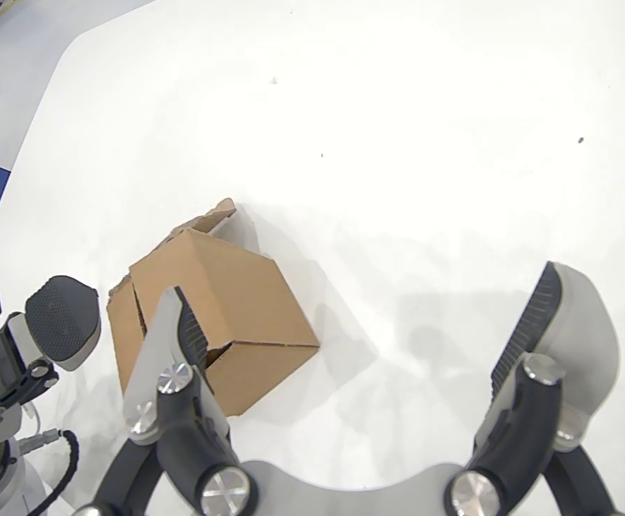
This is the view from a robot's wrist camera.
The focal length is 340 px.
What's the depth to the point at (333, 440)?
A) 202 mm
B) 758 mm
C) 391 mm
A
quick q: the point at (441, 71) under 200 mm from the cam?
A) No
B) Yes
A
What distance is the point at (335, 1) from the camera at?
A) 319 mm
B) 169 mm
A
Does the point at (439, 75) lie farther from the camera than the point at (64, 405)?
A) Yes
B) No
B
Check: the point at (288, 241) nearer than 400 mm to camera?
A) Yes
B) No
A
